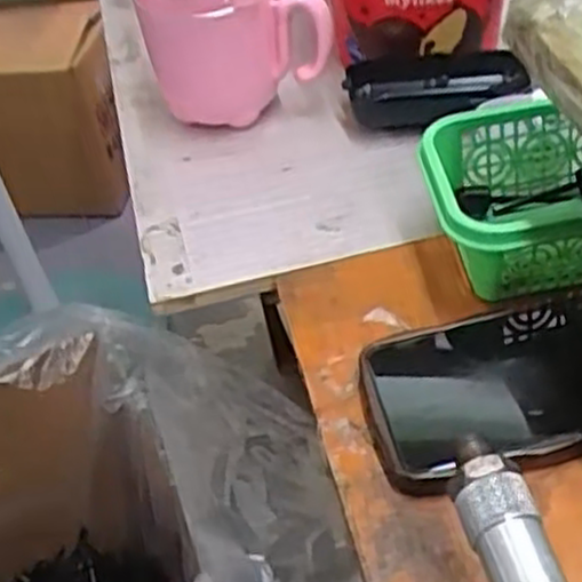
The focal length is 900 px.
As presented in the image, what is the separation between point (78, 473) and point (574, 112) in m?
0.67

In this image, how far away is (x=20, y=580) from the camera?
0.96m

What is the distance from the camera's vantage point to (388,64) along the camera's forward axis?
0.55 meters

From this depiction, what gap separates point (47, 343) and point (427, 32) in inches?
18.46

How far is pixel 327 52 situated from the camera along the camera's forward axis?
0.55 m

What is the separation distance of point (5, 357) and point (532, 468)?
62.0 cm

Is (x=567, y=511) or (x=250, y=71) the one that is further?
(x=250, y=71)

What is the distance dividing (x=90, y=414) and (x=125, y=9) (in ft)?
1.16

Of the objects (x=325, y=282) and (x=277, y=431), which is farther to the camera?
(x=277, y=431)

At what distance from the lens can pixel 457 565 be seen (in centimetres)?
33.6

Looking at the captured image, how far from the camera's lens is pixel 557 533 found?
34.8cm

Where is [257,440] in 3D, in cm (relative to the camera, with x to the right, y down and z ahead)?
(-2.9, 13.0, 78.7)

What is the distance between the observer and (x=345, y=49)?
1.814 feet

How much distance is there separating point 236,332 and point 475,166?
0.99m

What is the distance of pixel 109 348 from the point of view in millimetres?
809

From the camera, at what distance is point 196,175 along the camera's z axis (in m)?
0.54

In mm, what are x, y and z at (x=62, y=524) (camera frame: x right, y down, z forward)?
(-227, 233, 914)

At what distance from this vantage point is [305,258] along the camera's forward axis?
0.48 m

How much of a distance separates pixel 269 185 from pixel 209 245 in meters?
0.06

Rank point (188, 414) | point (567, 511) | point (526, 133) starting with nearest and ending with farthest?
point (567, 511)
point (526, 133)
point (188, 414)

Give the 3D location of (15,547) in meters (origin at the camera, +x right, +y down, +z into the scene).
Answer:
(-0.275, 0.257, 0.922)

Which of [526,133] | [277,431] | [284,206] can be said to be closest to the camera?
[526,133]
